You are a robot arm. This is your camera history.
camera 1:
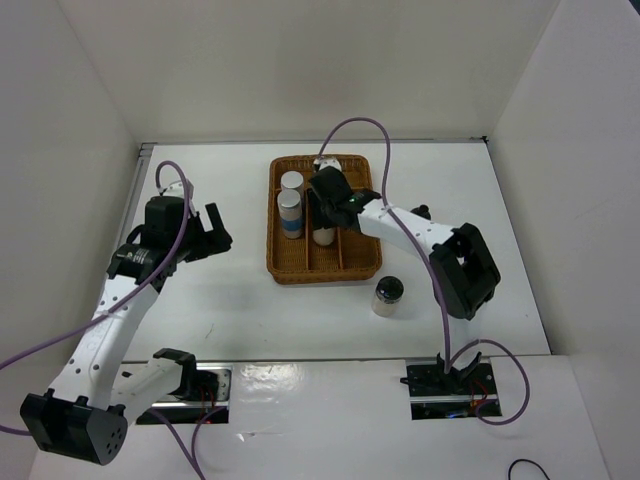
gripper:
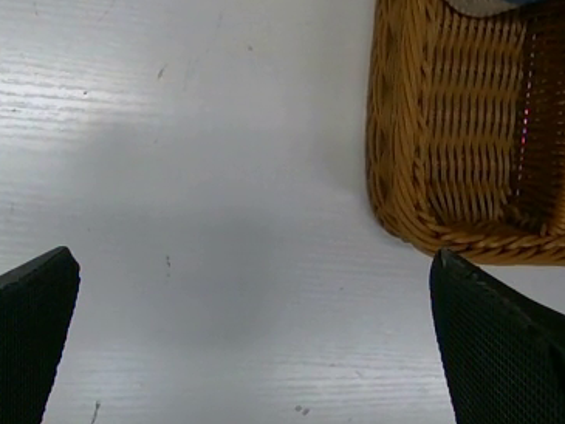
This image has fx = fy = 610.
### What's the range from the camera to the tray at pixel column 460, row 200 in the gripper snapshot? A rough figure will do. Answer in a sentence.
The tray at pixel column 460, row 200 in the gripper snapshot is at a depth of 37 centimetres.

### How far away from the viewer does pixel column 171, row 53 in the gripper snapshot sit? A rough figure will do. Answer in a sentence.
By my estimate, pixel column 171, row 53 in the gripper snapshot is 32 centimetres from the camera.

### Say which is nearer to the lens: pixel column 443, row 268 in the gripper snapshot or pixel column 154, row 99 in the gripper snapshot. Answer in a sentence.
Comparing pixel column 443, row 268 in the gripper snapshot with pixel column 154, row 99 in the gripper snapshot, the nearer to the camera is pixel column 443, row 268 in the gripper snapshot.

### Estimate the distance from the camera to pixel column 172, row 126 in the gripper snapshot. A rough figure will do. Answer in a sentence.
From the lens, pixel column 172, row 126 in the gripper snapshot is about 32 centimetres away.

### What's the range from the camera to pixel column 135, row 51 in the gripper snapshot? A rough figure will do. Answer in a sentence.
The camera is separated from pixel column 135, row 51 in the gripper snapshot by 31 centimetres.

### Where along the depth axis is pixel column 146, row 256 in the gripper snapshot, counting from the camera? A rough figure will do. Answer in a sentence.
The camera is separated from pixel column 146, row 256 in the gripper snapshot by 33 centimetres.

